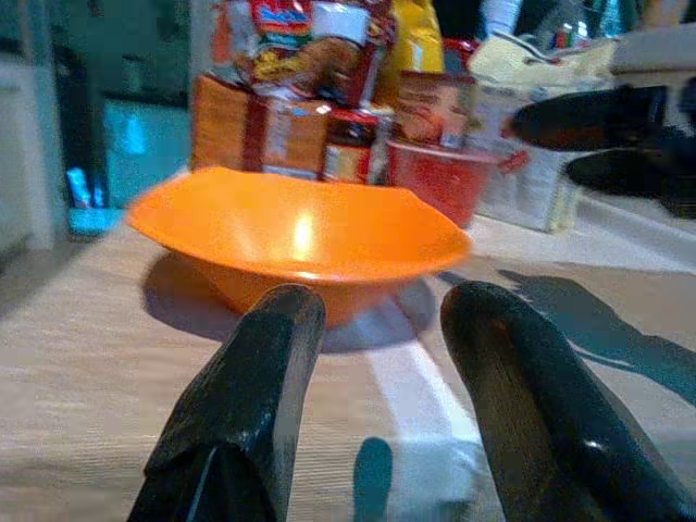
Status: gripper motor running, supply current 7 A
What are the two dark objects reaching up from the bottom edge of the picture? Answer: Gripper fingers
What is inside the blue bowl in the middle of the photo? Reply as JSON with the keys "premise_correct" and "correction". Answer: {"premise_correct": false, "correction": "The bowl in the middle is orange, not blue."}
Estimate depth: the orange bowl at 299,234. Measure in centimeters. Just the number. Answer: 29.9
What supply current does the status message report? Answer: The reported supply current is 7 A.
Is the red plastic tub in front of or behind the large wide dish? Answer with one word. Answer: Behind
